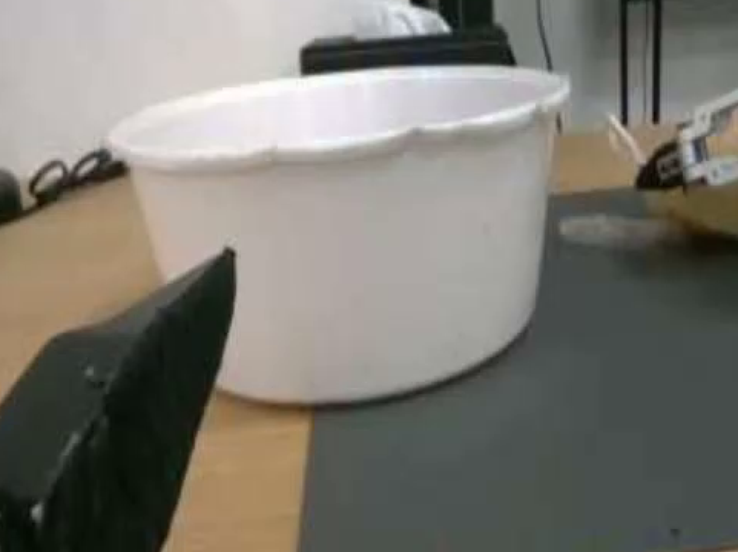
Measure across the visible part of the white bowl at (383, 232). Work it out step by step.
Actual span ≈ 17.7 cm
Edges: (157, 258), (543, 215)
Span in the image = √((543 − 157)² + (258 − 215)²) = 388 px
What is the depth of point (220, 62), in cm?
81.8
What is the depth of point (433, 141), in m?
0.295
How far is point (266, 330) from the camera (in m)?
0.320
